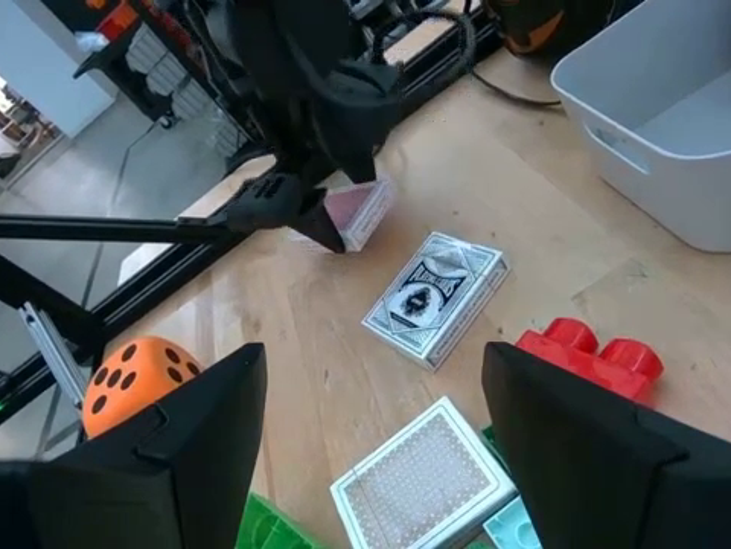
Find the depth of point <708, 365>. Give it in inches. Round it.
About 10 inches
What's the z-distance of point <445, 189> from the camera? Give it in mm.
About 433 millimeters
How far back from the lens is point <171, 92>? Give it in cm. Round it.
About 239 centimeters
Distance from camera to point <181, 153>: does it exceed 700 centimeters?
No
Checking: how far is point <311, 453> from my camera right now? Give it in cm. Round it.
About 34 centimeters
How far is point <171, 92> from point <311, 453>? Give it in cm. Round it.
About 249 centimeters
